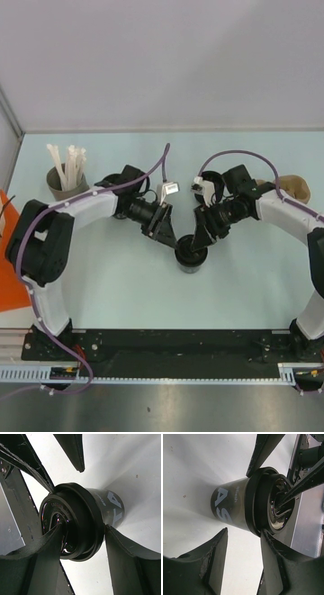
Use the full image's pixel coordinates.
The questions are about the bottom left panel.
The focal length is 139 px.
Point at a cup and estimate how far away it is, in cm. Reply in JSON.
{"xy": [111, 508], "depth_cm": 16.2}
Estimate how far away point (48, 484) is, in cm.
13.5
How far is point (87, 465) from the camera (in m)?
0.237
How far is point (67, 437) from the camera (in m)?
0.132
